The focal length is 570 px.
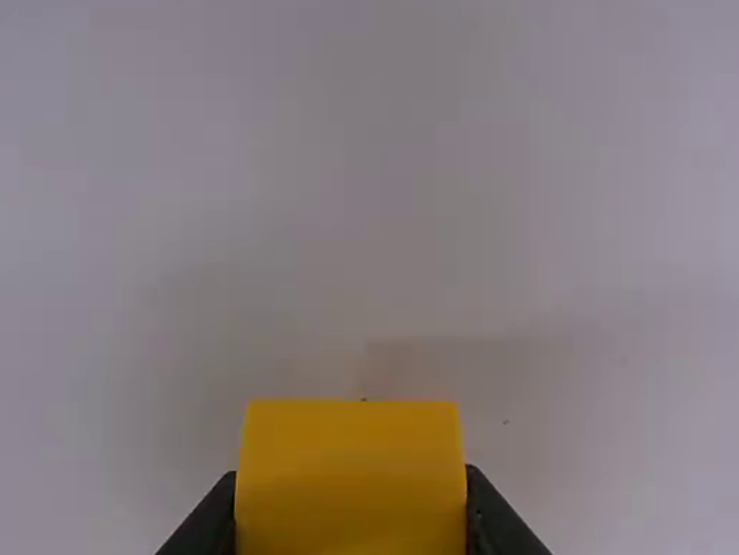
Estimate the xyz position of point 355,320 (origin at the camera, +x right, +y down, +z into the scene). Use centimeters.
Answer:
(-0.2, 0.8, 10.0)

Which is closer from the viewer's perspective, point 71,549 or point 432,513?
point 432,513

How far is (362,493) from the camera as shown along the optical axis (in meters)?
0.077

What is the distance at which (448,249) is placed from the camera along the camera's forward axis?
96 millimetres

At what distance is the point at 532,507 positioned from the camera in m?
0.115

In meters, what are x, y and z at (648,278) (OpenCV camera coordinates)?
(0.048, 0.000, 0.100)

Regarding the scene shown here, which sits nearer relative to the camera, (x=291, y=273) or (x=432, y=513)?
(x=432, y=513)

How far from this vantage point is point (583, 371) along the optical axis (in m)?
0.105

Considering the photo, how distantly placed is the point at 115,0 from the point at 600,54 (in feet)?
0.238

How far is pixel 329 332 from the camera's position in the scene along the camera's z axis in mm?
100

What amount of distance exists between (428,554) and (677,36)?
8.3 centimetres

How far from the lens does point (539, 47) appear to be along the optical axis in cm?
8.7

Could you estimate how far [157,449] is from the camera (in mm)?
107

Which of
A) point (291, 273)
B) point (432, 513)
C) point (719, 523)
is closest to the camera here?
point (432, 513)

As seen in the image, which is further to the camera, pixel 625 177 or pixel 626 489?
pixel 626 489

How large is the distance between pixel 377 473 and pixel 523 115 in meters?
0.058

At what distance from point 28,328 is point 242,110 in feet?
0.182

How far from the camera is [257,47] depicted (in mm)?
85

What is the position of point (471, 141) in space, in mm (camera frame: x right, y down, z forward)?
(16, -21, 91)

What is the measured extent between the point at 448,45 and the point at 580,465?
0.267 ft

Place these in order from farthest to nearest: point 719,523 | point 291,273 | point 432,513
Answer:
point 719,523 > point 291,273 > point 432,513

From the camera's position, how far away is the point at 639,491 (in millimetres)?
114
